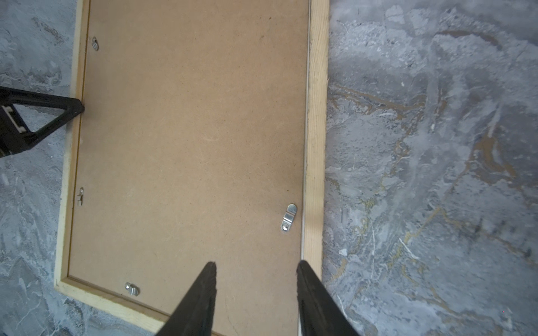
Looking at this frame, how far are the fingertips from the strip at column 316, row 116, in millimeters? Digits only. Answer: 119
